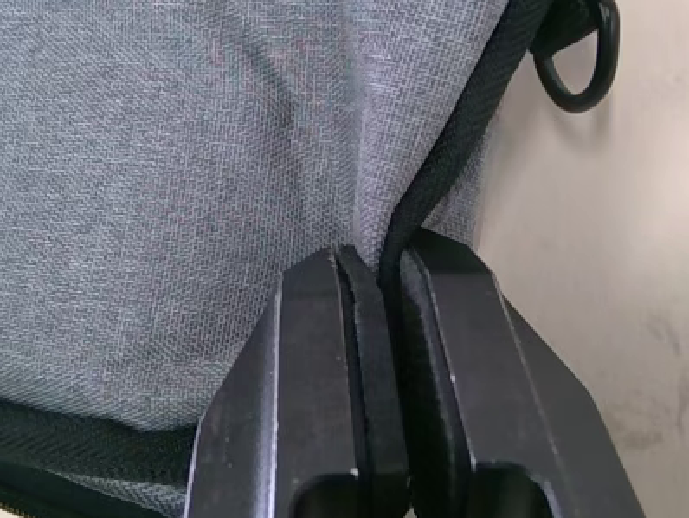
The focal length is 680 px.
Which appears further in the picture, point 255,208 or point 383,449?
point 255,208

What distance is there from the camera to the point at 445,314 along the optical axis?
0.070m

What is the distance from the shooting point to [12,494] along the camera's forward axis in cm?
10.4

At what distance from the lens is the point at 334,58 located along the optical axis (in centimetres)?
9.7

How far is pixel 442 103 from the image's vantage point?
0.084 meters

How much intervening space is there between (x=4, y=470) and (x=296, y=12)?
8.3 cm

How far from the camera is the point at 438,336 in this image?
0.224 feet

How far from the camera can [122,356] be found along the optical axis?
9.7 centimetres

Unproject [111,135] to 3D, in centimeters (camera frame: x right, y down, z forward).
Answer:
(-3.6, -1.9, 10.1)

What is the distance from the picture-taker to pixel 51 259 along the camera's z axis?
0.331 feet

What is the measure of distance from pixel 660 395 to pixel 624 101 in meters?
0.047

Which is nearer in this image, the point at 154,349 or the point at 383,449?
the point at 383,449

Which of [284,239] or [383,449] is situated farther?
[284,239]

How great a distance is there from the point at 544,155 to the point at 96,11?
7.7 centimetres

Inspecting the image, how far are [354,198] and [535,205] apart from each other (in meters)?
0.035

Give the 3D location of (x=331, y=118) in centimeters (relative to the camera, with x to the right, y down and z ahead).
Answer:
(-0.2, -2.0, 9.7)

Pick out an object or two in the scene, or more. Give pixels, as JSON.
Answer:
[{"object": "small black D-ring", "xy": [572, 64]}]

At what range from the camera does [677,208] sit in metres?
0.108
